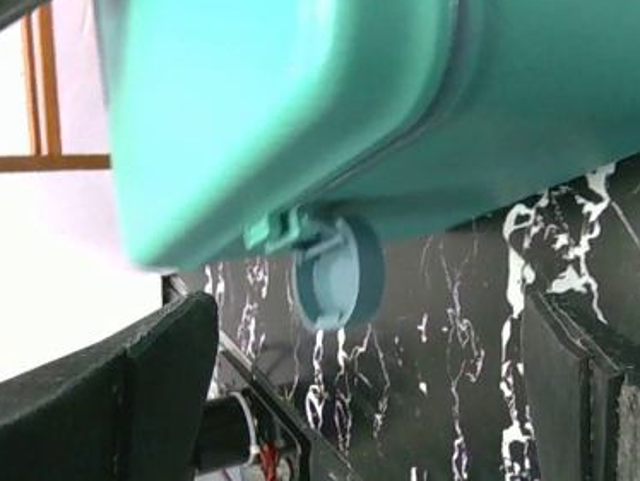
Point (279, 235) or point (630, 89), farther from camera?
point (279, 235)
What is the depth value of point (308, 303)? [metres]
0.231 m
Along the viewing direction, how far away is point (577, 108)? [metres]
0.164 m
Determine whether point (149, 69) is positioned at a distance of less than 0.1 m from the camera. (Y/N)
N
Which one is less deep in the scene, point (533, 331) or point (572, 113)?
point (533, 331)
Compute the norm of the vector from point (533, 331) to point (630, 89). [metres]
0.075 m
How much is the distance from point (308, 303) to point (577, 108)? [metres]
0.111 m
